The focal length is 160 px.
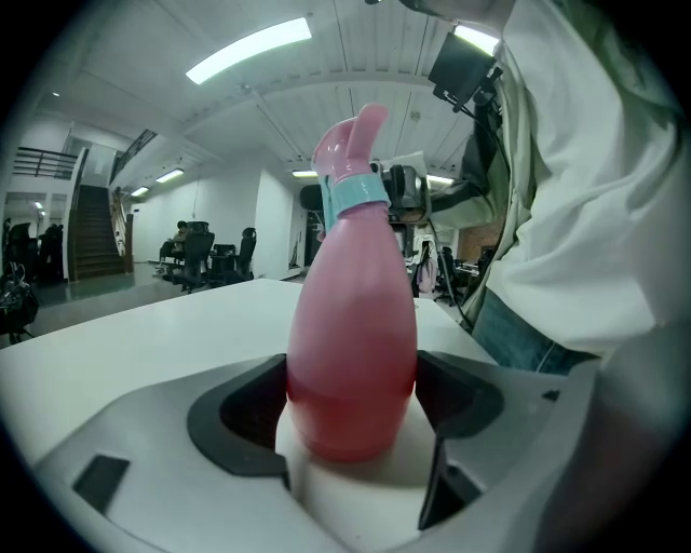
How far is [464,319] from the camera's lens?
30.2 centimetres

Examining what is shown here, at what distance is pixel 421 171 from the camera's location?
0.564ft

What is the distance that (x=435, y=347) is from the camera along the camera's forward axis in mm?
249
